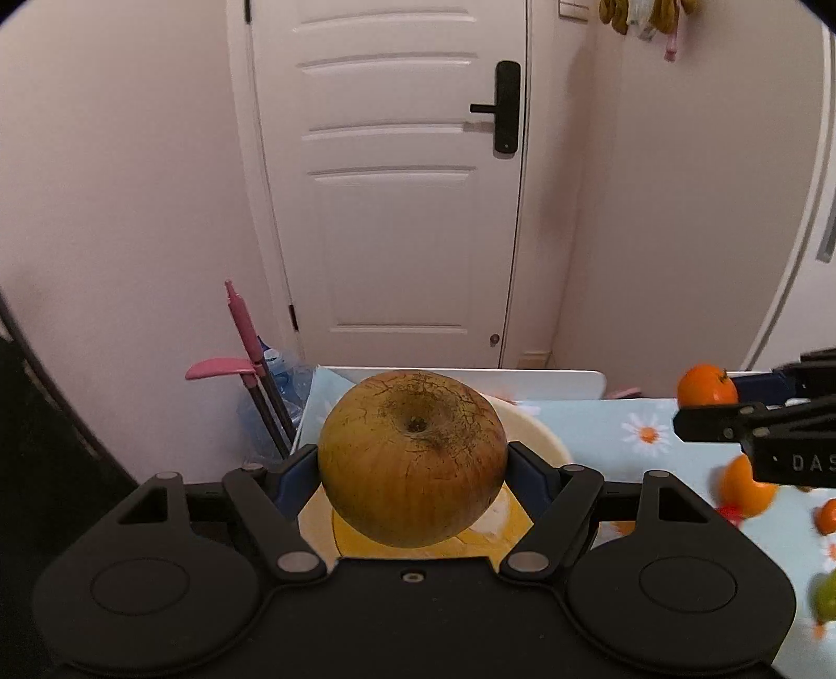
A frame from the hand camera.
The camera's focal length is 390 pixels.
<question>Give your best guess for how wide the big yellow-brown apple @ (x=413, y=453) is.
(1) 10.7 centimetres
(2) 4.0 centimetres
(3) 2.4 centimetres
(4) 6.5 centimetres</question>
<answer>4</answer>
<question>Say the depth of the big yellow-brown apple @ (x=413, y=453).
(1) 55.6 centimetres
(2) 120.1 centimetres
(3) 11.9 centimetres
(4) 25.7 centimetres</question>
<answer>3</answer>
